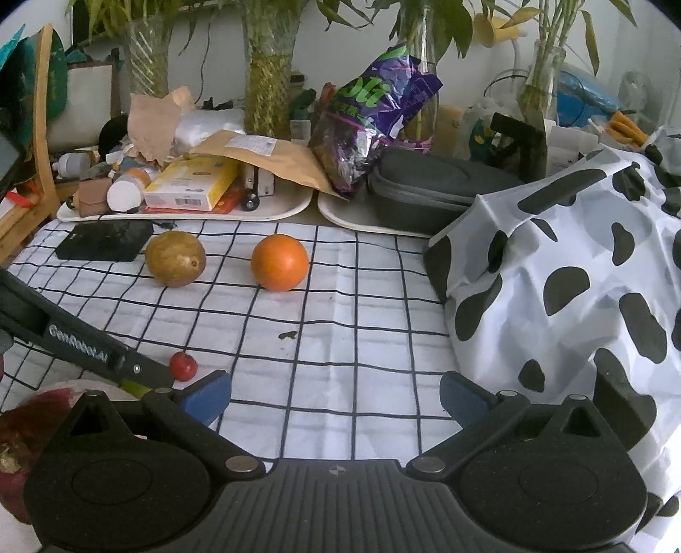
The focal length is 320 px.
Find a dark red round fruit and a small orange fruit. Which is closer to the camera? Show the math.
Dark red round fruit: pixel (183, 365), depth ≈ 21.2 cm
Small orange fruit: pixel (280, 263), depth ≈ 26.6 cm
Comparison: 21.2 < 26.6
Closer: dark red round fruit
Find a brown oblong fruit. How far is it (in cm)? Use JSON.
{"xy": [173, 256], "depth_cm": 25.8}
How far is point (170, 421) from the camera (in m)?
0.07
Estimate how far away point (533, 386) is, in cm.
19.8
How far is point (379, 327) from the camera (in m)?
0.27
